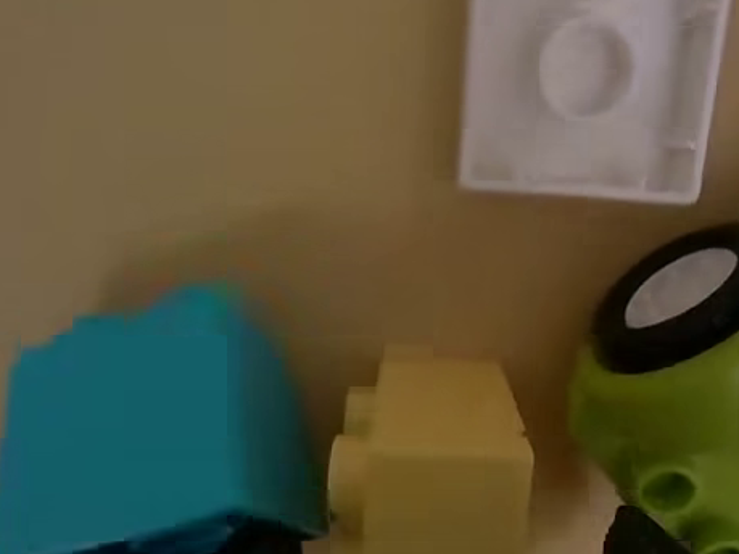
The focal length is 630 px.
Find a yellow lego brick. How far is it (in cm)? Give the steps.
Pixel: (430, 485)
Opposite edges: (335, 525), (525, 525)
Size in pixels = 525 - 335 = 190 px
True size ≈ 2.3 cm
Depth = focal length * true size / size in pixels = 630 * 2.3 / 190 = 7.6 cm
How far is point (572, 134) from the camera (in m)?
0.084
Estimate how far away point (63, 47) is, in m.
0.089
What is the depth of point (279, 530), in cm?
8.5
